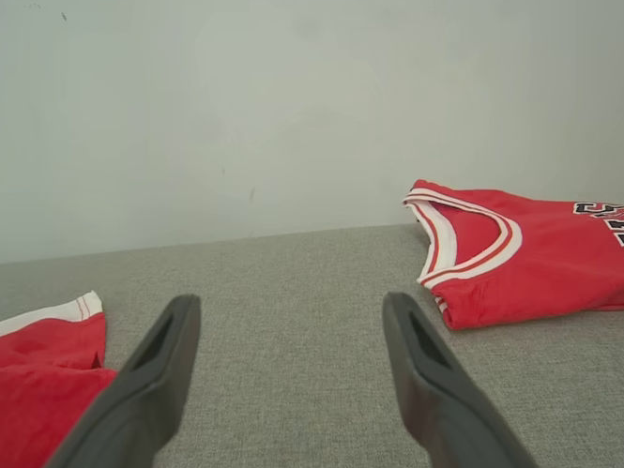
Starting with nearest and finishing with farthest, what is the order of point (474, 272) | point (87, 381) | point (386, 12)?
point (87, 381)
point (474, 272)
point (386, 12)

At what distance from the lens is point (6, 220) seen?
61.1 centimetres

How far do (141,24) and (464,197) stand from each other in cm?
39.1

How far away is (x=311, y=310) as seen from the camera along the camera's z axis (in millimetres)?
308

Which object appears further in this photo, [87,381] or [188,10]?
[188,10]

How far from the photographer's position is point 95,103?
1.792 feet

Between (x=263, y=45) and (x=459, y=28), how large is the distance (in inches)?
8.28

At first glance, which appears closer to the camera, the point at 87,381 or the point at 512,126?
the point at 87,381

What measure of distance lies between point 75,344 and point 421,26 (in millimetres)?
447

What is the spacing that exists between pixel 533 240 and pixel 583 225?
0.040 meters

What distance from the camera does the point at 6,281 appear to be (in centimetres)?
41.2

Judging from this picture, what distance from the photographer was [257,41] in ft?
1.681

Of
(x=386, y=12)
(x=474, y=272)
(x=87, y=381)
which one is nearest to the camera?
(x=87, y=381)

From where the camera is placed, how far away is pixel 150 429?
0.076 m

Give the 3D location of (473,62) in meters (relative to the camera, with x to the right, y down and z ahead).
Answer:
(0.175, -0.186, 0.510)

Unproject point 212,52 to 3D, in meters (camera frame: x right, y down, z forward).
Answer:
(-0.111, -0.201, 0.519)

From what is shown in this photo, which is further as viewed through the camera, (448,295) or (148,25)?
(148,25)

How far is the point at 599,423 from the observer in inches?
8.21

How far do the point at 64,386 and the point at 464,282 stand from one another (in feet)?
0.752

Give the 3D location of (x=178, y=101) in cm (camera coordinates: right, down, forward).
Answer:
(-15.5, -15.4, 54.2)

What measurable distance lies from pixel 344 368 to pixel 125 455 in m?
0.197

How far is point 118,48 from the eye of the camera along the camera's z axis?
1.712ft

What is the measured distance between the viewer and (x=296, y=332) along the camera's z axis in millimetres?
288
